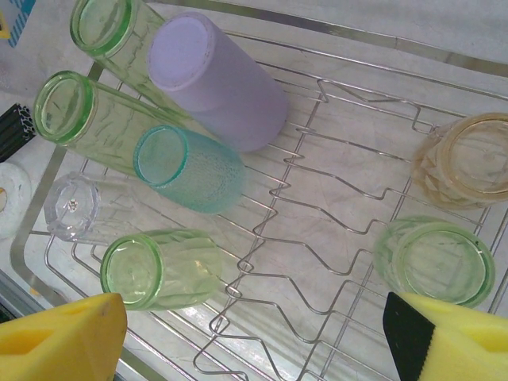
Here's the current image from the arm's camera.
The position of the green cup located at (436, 262), relative to the lilac cup located at (218, 79) in the camera's left/right, up/down and forward/back directions, is 14.2 centimetres right, 12.6 centimetres down and 2.7 centimetres back.
From the camera's view, relative to the yellowish cup located at (468, 163), the teal cup located at (186, 167) is on the left.
The vertical direction in the picture that takes the lilac cup located at (218, 79) to the yellowish cup located at (468, 163) is down.
